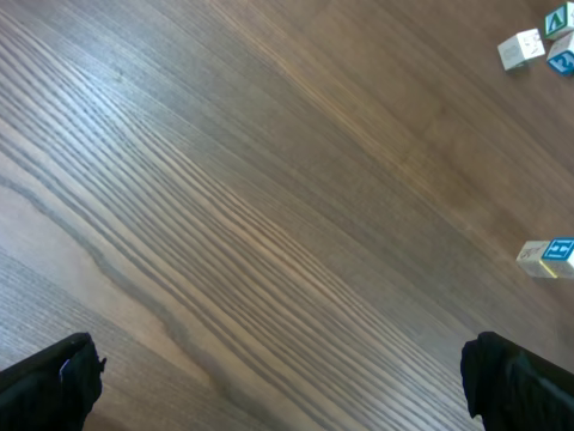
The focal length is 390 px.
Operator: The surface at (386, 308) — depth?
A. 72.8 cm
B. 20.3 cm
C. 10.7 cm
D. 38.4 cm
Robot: D.
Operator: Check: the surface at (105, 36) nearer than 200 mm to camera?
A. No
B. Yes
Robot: A.
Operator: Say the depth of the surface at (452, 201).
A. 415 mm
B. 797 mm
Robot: A.
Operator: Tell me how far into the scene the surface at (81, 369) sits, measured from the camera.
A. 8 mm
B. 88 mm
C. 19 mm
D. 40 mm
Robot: B.
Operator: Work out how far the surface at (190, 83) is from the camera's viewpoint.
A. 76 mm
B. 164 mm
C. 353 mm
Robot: C.
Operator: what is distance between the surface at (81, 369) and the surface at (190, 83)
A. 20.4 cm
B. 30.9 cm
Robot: B.
